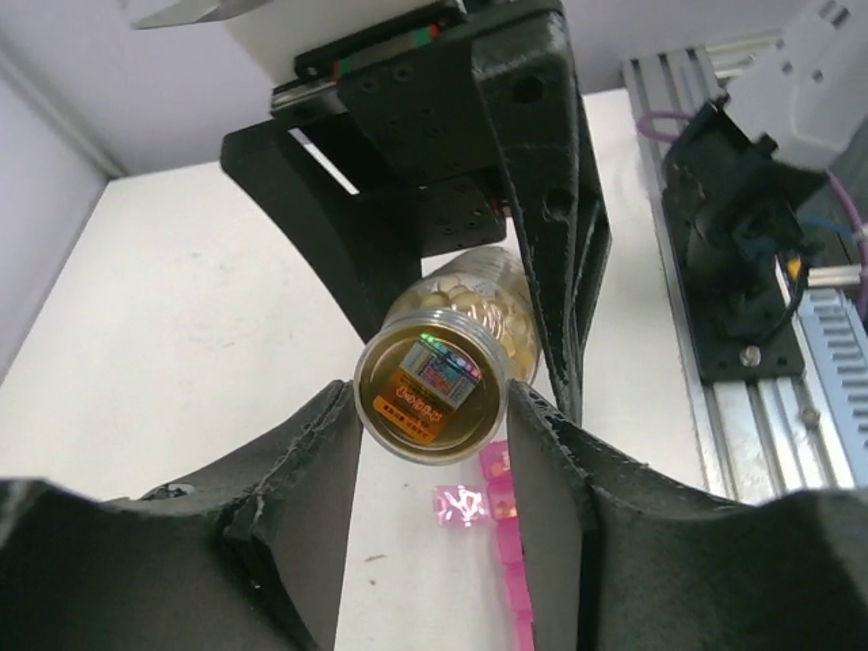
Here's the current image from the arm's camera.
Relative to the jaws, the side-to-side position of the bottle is 5 millimeters right.
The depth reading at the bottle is 131 millimeters.
